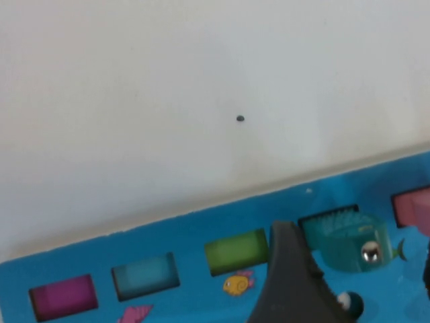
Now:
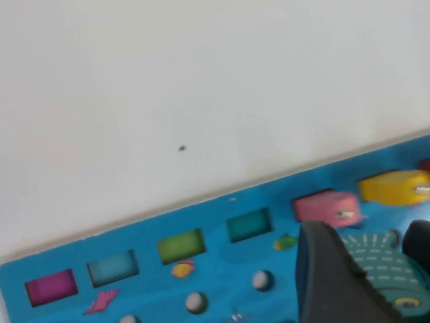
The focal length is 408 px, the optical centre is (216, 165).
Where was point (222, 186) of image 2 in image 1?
[293, 173]
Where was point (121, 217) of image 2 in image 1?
[157, 208]
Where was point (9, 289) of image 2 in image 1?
[9, 297]
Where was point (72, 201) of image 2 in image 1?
[94, 185]
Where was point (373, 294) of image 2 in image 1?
on the gripper
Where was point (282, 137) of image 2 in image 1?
[379, 109]
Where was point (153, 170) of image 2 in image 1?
[202, 148]
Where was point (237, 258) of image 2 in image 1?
hidden
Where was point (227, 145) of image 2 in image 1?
[303, 118]
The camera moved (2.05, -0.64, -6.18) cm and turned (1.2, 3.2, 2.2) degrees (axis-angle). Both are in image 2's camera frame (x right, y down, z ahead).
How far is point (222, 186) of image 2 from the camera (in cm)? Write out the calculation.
In image 1: (293, 173)
Lens distortion: small
Corrected for the turn = (293, 173) rotated by (-1.2, -3.2, -2.2) degrees = (270, 179)
Shift in x = 270 - 222 = 48 px
Pixels from centre = 270 - 216 = 54 px
Depth = (focal length * move right - pixels from centre * move ahead) / shift = (408 * 2.05 - 54 * (-6.18)) / 48 = (836.4 - (-333.72)) / 48 = 1170.12 / 48 = 24.4 cm
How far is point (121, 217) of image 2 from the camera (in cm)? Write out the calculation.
In image 1: (157, 208)
Lens distortion: small
Corrected for the turn = (157, 208) rotated by (-1.2, -3.2, -2.2) degrees = (135, 220)
Shift in x = 135 - 121 = 14 px
Pixels from centre = 135 - 216 = -81 px
Depth = (focal length * move right - pixels from centre * move ahead) / shift = (408 * 2.05 - (-81) * (-6.18)) / 14 = (836.4 - 500.58) / 14 = 335.82 / 14 = 24.0 cm
